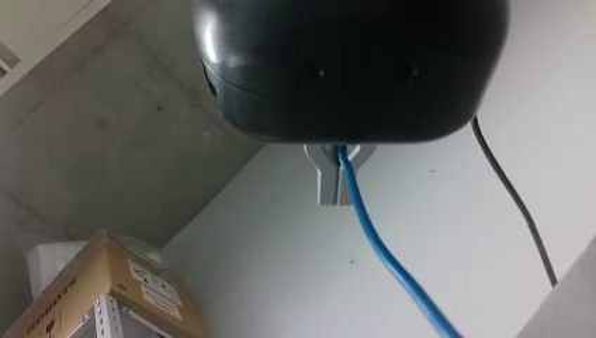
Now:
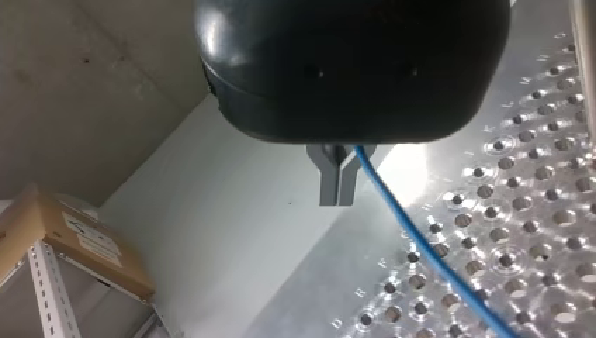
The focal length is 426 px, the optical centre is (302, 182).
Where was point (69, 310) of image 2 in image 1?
out of view
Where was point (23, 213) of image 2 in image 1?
[92, 260]
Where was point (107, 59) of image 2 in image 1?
[178, 107]
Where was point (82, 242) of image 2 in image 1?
[145, 294]
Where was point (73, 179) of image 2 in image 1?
[141, 219]
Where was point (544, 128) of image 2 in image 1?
out of view
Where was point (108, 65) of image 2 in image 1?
[179, 112]
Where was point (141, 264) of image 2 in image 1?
[199, 313]
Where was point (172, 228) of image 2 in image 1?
[231, 277]
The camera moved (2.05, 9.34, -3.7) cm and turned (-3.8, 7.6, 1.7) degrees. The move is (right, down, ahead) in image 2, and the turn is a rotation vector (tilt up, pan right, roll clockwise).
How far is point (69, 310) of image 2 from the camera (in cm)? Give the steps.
Match in image 1: out of view, so can't triangulate
Depth ≈ 88.1 cm
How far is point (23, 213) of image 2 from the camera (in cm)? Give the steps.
Match in image 1: (92, 260)
Lens distortion: small
With the camera's turn undone = (92, 260) rotated by (3.8, -7.6, -1.7) degrees = (21, 243)
Shift in y = 243 - 213 = 30 px
Pixels from centre = 243 - 182 = 61 px
Depth = (focal length · move down - pixels from centre · move ahead) / shift = (426 · 9.34 - 61 · (-3.7)) / 30 = (3978.84 - (-225.7)) / 30 = 4204.54 / 30 = 140.2 cm
